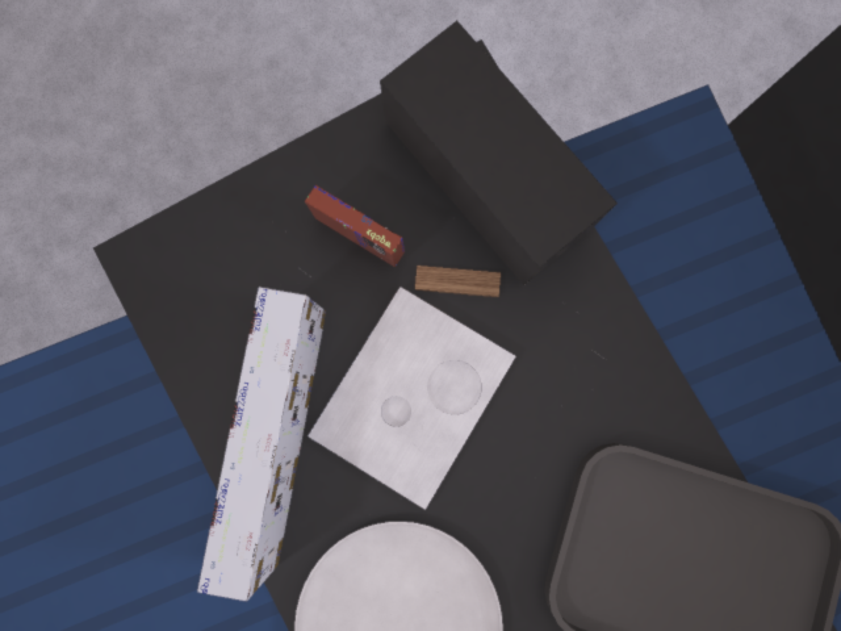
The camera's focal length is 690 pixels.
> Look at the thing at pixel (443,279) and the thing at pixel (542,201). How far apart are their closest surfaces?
approx. 0.4 inches
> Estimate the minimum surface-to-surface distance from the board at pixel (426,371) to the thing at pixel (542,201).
approx. 2.3 inches
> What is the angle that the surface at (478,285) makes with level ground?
approx. 0 degrees
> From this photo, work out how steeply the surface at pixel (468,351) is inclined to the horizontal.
approx. 0 degrees
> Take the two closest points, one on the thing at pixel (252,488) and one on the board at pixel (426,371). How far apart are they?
approx. 0.3 inches
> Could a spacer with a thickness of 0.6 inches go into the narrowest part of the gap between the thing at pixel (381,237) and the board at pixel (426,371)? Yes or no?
yes
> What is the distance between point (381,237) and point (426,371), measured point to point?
approx. 4.8 inches
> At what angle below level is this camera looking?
approx. 84 degrees
